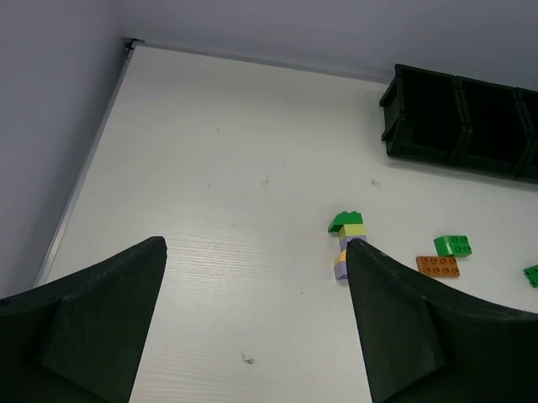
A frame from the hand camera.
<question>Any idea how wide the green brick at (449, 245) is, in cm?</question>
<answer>Around 3.3 cm</answer>
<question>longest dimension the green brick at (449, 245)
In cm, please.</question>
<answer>Around 5.2 cm</answer>
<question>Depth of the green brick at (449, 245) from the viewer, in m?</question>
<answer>Around 0.511 m</answer>
